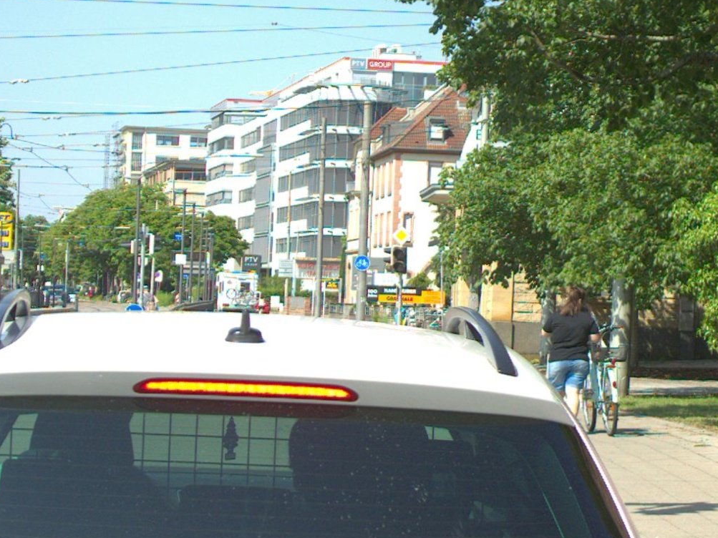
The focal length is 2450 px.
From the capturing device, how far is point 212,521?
12.1 ft

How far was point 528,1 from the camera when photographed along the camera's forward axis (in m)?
28.3

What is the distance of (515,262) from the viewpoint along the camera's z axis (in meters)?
59.1

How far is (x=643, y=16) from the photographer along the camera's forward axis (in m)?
26.7

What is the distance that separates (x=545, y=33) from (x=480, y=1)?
6.65 feet

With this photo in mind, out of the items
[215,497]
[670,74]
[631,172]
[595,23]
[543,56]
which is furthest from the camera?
[631,172]

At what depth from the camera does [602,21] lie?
84.3 ft

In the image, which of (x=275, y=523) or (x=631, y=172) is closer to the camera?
(x=275, y=523)

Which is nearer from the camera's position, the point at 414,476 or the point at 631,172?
the point at 414,476

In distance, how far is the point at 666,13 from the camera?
86.0ft

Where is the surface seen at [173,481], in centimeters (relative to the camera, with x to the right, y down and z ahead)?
(-30, 34, 391)

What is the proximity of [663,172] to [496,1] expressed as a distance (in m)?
11.4

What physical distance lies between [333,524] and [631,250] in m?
36.2

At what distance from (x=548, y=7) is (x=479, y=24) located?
266cm

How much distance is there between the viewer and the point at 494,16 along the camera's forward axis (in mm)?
28536

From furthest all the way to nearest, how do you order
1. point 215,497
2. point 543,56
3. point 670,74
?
point 670,74
point 543,56
point 215,497

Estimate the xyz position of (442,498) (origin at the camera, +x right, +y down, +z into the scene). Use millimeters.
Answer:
(132, 362, 3897)

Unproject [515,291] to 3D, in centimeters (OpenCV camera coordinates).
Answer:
(375, 53, 5895)

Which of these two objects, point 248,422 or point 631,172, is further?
point 631,172

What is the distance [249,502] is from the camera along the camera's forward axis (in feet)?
12.1

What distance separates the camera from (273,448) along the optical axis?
3969mm

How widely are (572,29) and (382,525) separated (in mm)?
22114

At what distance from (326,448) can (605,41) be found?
25821 millimetres
